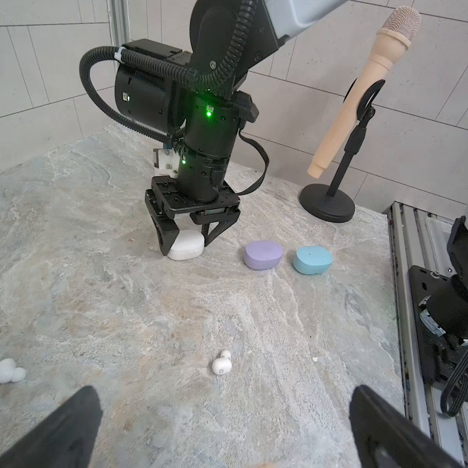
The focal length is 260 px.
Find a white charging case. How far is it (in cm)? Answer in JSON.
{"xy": [188, 244], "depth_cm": 38.0}
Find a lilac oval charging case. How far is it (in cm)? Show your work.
Position in the image: (264, 252)
Edges: (244, 255), (282, 255)
Size in the image = 282 - 244 = 38 px
Physical size: about 5.8 cm
Depth = focal length * physical size / size in the image = 260 * 5.8 / 38 = 39.7 cm
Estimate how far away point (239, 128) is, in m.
0.278
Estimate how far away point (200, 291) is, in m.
0.362
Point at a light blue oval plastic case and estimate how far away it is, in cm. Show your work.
Position in the image: (313, 259)
Edges: (293, 260), (332, 260)
Size in the image = 332 - 293 = 39 px
Physical size: about 6.1 cm
Depth = focal length * physical size / size in the image = 260 * 6.1 / 39 = 40.7 cm
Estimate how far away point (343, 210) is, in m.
0.524
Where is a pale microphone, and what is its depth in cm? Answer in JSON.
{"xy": [396, 33], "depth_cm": 35.7}
